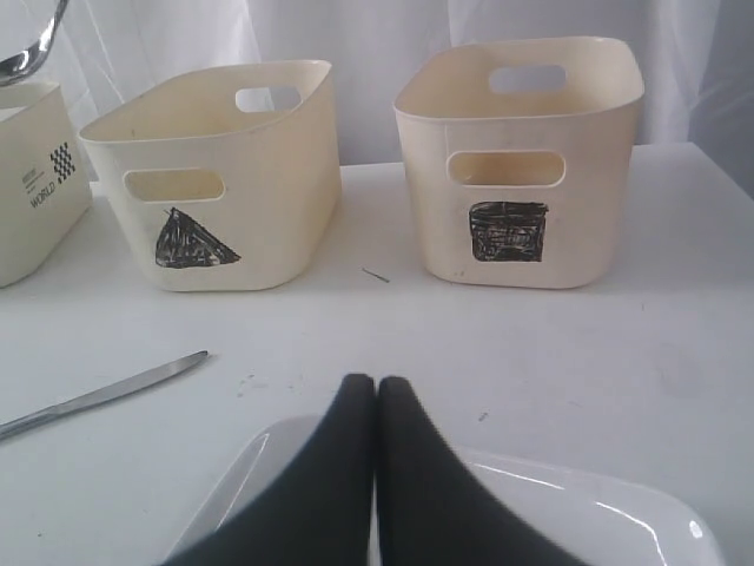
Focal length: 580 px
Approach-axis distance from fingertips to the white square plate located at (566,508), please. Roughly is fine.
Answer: 153 mm
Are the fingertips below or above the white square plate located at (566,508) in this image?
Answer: above
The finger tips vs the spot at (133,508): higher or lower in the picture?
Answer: higher
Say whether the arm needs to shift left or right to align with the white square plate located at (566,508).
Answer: right
